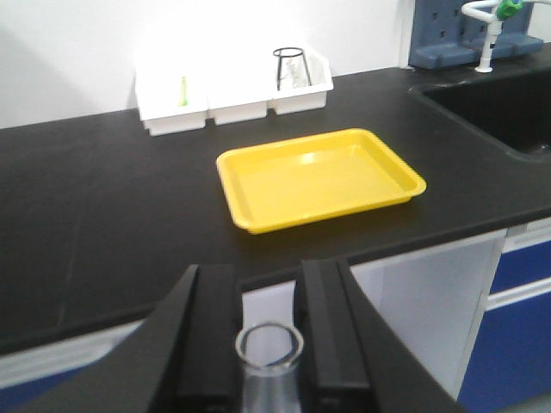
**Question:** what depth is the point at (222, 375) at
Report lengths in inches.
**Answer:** Its depth is about 3.3 in.

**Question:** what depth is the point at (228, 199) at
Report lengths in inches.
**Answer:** Its depth is about 28.4 in.

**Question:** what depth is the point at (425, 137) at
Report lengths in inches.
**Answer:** Its depth is about 36.5 in.

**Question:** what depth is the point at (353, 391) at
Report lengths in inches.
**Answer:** Its depth is about 3.0 in.

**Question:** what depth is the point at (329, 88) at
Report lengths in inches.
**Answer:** Its depth is about 41.5 in.

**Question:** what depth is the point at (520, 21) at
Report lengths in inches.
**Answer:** Its depth is about 51.7 in.

